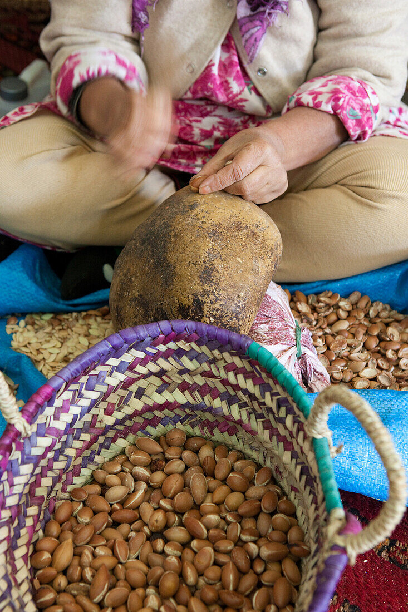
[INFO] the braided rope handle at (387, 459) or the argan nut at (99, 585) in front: the braided rope handle
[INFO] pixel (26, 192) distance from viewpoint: 77.8 centimetres
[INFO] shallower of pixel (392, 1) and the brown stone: the brown stone
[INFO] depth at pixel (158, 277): 63.7 centimetres
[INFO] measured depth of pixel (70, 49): 77.7 centimetres
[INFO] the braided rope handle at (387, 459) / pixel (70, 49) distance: 59.5 centimetres
